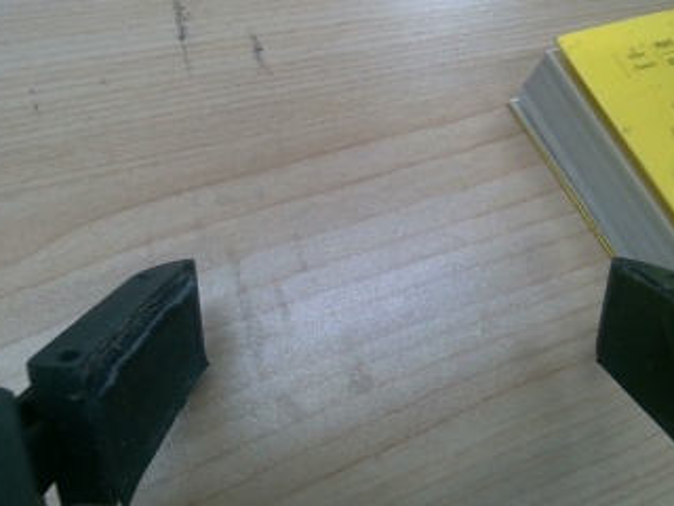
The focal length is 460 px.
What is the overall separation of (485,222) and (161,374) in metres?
0.088

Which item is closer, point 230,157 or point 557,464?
point 557,464

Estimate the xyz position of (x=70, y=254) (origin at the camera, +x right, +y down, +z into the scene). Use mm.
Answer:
(-65, 0, 112)

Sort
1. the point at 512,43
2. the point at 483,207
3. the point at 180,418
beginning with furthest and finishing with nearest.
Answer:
1. the point at 512,43
2. the point at 483,207
3. the point at 180,418

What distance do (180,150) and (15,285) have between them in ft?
0.167

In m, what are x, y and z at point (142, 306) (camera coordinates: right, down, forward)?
(-0.030, 0.008, 0.072)

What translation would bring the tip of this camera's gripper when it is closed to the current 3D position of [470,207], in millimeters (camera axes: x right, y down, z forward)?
(24, -20, 10)

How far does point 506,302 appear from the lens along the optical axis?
0.114m

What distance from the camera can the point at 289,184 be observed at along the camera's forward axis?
12.3 cm

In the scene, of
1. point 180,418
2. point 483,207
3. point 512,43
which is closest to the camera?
point 180,418

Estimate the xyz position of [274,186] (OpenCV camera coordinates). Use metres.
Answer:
(-0.016, -0.018, 0.122)

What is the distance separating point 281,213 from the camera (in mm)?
120

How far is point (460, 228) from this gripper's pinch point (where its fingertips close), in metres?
0.026

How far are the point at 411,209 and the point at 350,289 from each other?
2.8 cm

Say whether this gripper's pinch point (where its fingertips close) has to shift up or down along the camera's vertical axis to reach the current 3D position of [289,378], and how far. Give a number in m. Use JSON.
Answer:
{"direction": "down", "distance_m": 0.021}

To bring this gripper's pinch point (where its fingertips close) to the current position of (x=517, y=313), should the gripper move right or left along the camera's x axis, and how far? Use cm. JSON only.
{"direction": "right", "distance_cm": 3.2}

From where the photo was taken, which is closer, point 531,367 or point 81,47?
point 531,367

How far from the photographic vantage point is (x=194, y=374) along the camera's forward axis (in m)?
0.090

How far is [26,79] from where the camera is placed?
0.430ft

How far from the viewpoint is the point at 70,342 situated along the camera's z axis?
0.063m

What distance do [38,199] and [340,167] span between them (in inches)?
3.06

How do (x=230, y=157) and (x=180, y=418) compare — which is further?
(x=230, y=157)

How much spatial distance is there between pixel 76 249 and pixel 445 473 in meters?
0.101

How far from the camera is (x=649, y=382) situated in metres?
0.078

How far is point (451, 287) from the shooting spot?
115 mm

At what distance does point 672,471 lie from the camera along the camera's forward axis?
0.335 ft
